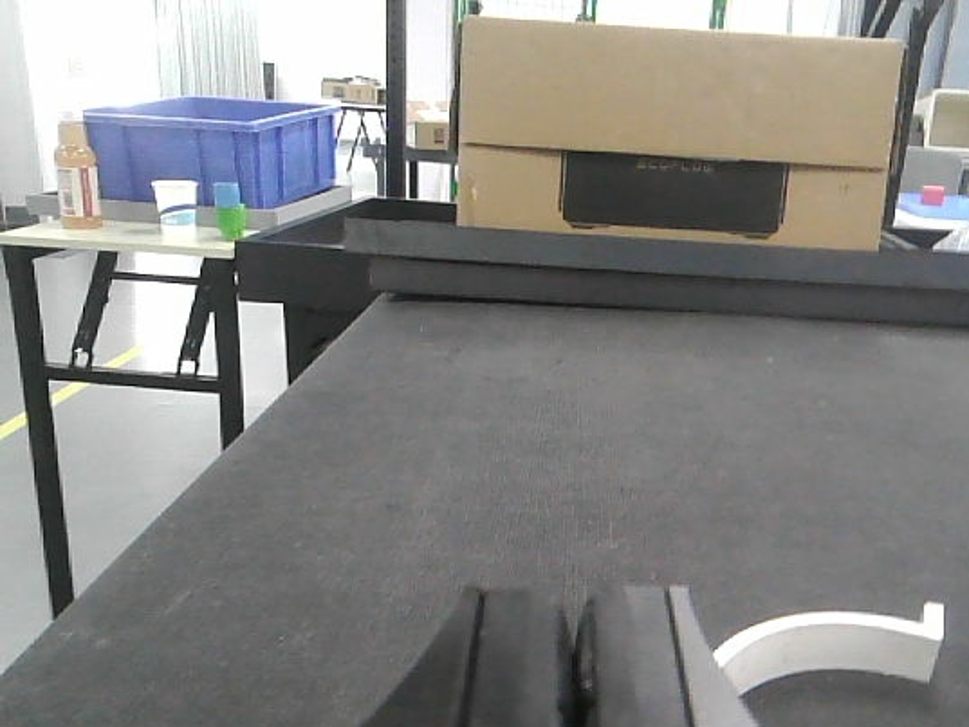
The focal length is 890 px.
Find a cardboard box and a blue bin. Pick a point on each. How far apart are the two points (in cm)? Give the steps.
Cardboard box: at (675, 128), depth ≈ 92.8 cm
Blue bin: at (208, 145), depth ≈ 144.2 cm
Offset in the image plane ≈ 69.5 cm
Depth offset = 144.2 - 92.8 = 51.4 cm
Straight-line distance = √(offset in the image plane² + depth offset²) = √(69.5² + 51.4²) = 86.4 cm
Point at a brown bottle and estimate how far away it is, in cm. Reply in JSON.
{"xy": [78, 174], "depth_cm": 136.5}
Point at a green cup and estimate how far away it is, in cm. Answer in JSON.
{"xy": [233, 220], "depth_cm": 136.8}
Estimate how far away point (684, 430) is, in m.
0.642
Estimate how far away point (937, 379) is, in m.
0.789
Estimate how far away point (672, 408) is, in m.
0.687
